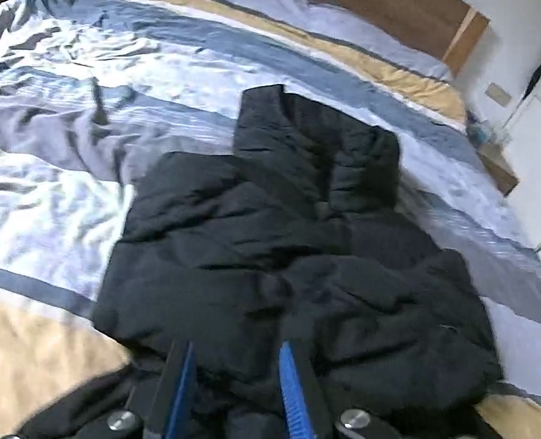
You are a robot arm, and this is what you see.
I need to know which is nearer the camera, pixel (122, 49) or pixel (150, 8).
pixel (122, 49)
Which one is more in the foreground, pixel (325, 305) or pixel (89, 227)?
pixel (325, 305)
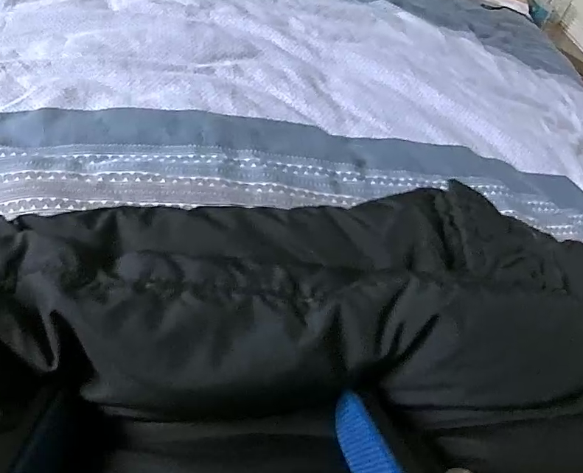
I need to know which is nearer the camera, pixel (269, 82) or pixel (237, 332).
pixel (237, 332)
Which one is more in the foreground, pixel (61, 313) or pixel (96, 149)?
pixel (61, 313)
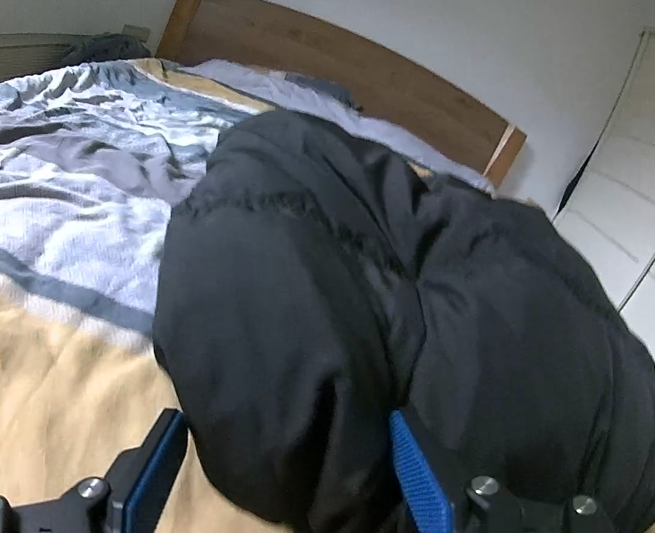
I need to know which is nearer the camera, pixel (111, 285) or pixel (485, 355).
pixel (485, 355)
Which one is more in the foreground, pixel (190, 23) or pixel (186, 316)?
pixel (186, 316)
